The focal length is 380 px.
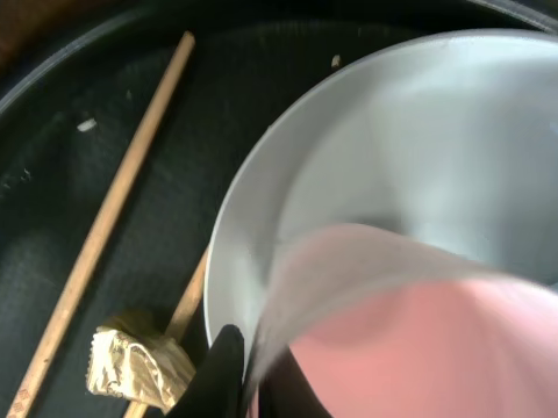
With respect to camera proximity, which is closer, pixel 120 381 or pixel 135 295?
pixel 120 381

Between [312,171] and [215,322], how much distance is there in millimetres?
70

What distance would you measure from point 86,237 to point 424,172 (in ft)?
0.471

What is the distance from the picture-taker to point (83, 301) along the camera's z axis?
0.529ft

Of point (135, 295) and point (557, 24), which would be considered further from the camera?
point (135, 295)

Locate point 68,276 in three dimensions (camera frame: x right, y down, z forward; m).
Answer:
(-0.094, 0.030, 0.160)

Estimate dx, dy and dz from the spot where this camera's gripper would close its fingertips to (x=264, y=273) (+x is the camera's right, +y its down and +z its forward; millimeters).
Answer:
(2, -8, 63)

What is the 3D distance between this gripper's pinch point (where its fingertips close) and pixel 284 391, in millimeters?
34

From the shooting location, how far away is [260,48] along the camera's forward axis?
0.150 m

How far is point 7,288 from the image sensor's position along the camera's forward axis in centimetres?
16.1

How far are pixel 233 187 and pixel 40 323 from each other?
11.3 centimetres

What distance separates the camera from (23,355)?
16.4 cm

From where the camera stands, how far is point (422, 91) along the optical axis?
0.146 metres

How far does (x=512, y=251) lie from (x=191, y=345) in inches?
5.42

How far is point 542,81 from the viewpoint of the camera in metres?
0.142

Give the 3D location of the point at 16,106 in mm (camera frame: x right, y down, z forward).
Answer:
(-104, -41, 140)

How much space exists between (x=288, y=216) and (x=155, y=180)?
58 mm

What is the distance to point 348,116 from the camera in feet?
0.484

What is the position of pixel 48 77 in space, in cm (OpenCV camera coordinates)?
(-9.0, -5.2, 13.9)

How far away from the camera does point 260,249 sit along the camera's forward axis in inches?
6.12

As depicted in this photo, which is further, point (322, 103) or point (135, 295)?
point (135, 295)

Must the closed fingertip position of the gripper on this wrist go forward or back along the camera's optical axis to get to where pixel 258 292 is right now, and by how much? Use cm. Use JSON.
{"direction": "forward", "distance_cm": 6.2}

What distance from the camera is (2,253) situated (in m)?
0.159

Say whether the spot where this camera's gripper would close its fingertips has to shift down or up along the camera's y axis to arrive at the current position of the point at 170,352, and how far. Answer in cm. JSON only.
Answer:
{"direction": "down", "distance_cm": 2.0}

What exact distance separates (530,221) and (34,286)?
0.211 m
